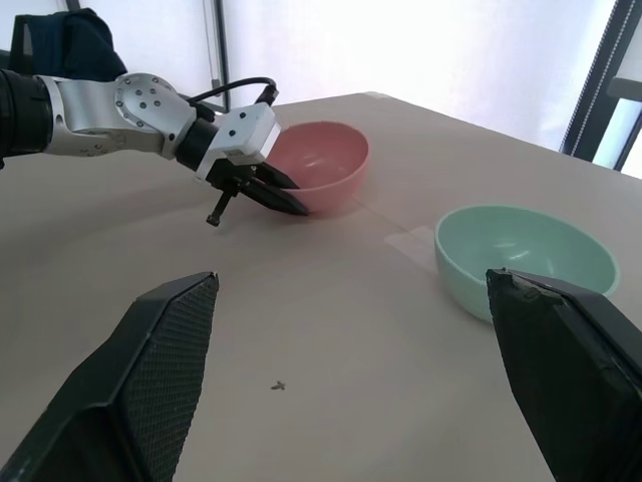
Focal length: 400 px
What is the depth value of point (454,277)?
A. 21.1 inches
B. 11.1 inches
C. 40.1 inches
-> B
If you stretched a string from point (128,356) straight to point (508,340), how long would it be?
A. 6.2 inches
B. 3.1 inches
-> B
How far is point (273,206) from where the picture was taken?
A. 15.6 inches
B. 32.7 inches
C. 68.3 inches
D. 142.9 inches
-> A
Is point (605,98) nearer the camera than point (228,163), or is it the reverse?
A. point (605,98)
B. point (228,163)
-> B
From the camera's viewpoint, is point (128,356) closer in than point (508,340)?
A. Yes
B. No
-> A
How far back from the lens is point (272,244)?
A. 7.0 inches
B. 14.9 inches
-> B
